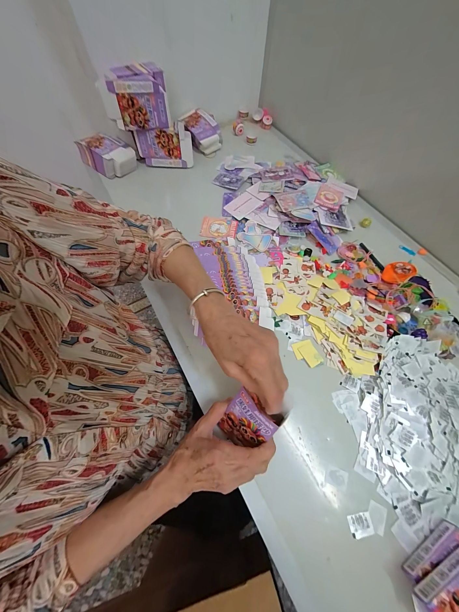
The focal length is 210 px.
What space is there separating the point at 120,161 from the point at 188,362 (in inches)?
22.15

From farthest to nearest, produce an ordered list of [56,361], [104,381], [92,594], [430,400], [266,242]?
[92,594]
[266,242]
[430,400]
[104,381]
[56,361]

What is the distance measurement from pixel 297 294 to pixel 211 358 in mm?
220

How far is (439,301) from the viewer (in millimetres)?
412

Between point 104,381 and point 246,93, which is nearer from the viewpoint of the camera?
point 104,381

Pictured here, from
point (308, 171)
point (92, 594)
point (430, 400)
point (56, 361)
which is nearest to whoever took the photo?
point (56, 361)

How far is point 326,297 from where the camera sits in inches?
16.33

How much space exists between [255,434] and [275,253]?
0.36 m

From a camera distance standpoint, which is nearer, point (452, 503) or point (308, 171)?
point (452, 503)

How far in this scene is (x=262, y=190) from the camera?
546 millimetres

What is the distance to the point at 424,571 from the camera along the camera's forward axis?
0.25 m

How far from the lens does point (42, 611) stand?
214mm

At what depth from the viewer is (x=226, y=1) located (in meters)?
0.44

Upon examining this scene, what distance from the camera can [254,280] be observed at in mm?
398

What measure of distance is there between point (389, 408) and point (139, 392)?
0.39m

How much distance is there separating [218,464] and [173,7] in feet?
3.28

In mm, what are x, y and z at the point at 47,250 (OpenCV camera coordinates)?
(-160, -49, 180)

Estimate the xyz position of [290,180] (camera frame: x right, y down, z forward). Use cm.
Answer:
(16.7, -34.5, 56.5)

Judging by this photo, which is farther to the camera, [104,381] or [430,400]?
[430,400]

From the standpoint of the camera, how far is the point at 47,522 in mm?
195

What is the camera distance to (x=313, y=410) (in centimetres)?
34.7

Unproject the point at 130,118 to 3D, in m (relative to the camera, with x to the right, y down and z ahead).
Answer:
(-0.239, -0.452, 0.494)

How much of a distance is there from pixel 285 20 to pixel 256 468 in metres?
0.79
